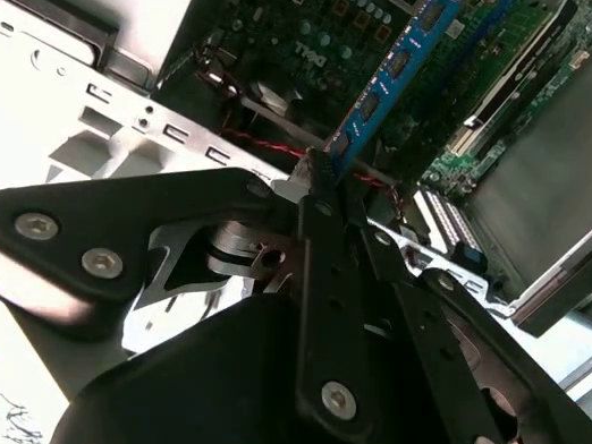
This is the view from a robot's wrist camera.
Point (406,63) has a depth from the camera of 149 millimeters.
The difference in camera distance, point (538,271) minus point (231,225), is 178 millimeters.
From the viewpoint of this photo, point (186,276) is 109 millimeters away.
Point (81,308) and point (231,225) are 49 millimeters apart.
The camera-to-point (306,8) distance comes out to 319 millimeters.
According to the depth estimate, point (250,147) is 220 millimeters from the camera.
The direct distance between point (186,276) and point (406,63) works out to 100 millimeters.
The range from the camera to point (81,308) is 71 millimeters.
